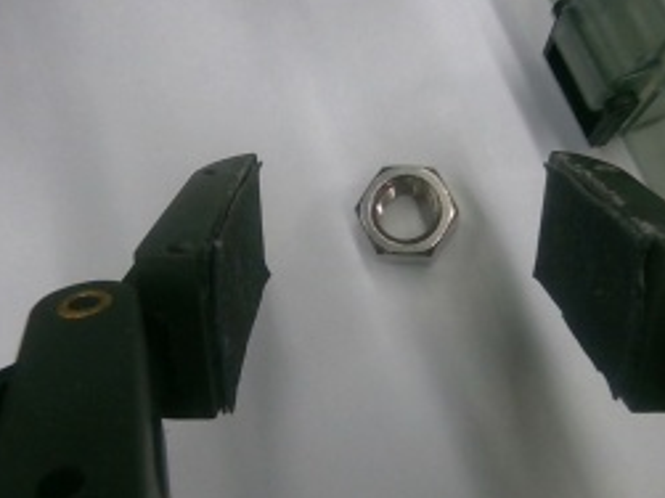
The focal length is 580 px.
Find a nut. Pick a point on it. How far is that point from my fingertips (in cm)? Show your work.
Where the fingertips would meet: at (407, 247), depth ≈ 11.2 cm
Nut: at (406, 234), depth ≈ 13.5 cm
Ahead = object depth - fingertip depth = 13.5 - 11.2 = 2.3 cm
Right of the fingertips ≈ 0.2 cm
Down from the fingertips ≈ -0.2 cm
Total distance = √(ahead² + right² + down²) = √(2.3² + 0.2² + (-0.2)²) = 2.3 cm
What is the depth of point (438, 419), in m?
0.13
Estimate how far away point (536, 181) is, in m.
0.14
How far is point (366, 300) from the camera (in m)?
0.14
